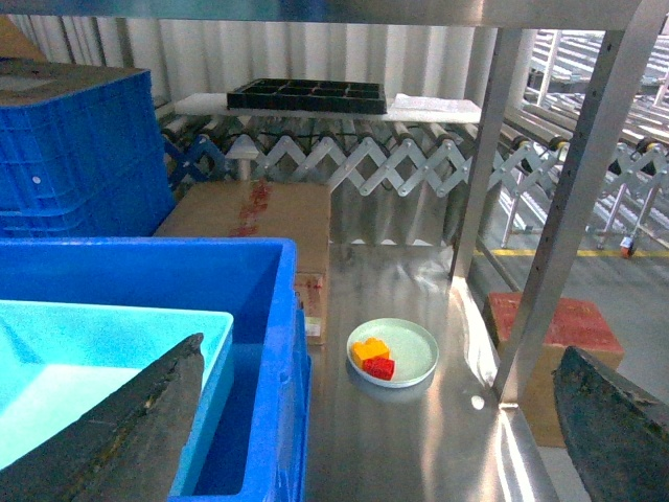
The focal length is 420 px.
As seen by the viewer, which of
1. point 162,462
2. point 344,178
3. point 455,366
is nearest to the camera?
point 162,462

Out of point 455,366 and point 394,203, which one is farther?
point 394,203

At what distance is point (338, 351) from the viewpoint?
2.927 feet

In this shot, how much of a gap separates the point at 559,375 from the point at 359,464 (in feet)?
2.168

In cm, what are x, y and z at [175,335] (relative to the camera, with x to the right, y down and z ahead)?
(-20.8, 9.7, 51.8)

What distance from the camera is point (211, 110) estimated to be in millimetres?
1275

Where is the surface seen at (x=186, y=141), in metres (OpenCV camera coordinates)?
(-0.444, -0.333, 1.188)

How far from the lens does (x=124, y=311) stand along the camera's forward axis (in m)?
0.505

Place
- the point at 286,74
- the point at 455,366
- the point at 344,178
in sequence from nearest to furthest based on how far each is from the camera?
the point at 455,366 → the point at 344,178 → the point at 286,74

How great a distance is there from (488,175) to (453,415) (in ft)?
1.765

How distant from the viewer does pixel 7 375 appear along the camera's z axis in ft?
1.744

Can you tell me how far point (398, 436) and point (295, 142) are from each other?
2.651 ft

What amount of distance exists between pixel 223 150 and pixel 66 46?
2.936 ft

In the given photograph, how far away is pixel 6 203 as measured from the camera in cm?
63.9

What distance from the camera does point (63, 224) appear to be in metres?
0.651

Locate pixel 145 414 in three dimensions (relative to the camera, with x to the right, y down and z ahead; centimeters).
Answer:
(-3.5, 2.8, 7.5)

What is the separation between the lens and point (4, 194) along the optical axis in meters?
0.630

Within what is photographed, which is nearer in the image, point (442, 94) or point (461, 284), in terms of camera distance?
point (461, 284)

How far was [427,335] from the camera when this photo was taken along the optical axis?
909 mm

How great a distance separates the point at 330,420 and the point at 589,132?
60.9 cm

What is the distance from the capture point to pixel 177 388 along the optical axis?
85 millimetres

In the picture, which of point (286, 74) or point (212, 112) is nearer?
point (212, 112)

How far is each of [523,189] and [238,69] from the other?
1.207 meters
